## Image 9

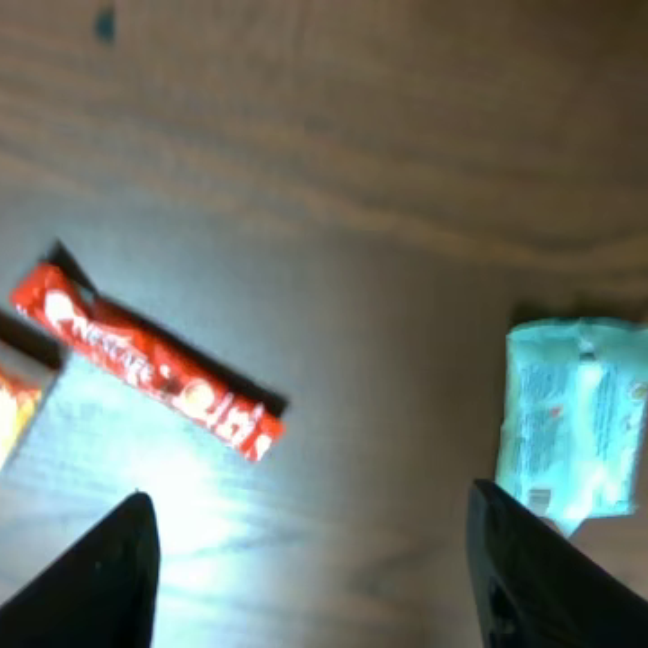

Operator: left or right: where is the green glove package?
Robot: right
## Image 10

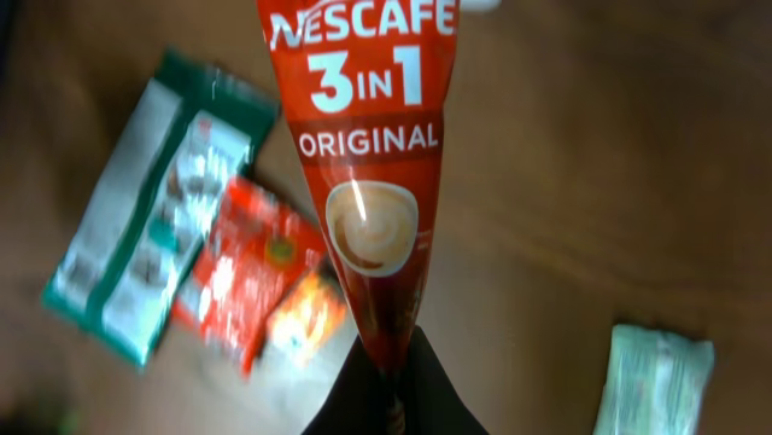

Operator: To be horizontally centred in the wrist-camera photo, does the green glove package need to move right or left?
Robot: right
